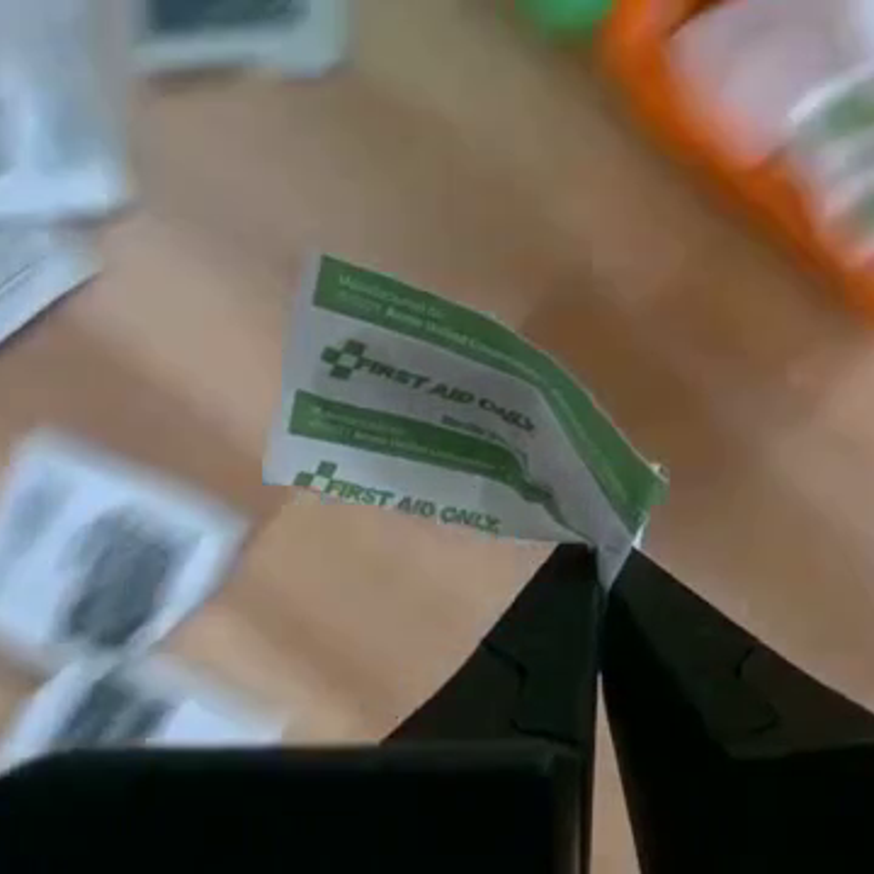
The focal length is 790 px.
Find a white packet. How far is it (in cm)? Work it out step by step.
Position in the image: (108, 547)
Edge pixels: (47, 667), (143, 468)
Size in the image = √((143 - 47)² + (667 - 468)²) = 221 px
Actual size ≈ 5.7 cm
Distance = focal length · actual size / size in the image = 790 · 5.7 / 221 = 20.4 cm
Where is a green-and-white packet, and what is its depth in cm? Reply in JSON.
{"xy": [443, 426], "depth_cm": 11.9}
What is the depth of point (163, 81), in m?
0.18
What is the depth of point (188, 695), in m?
0.20
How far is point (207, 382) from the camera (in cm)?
19.2
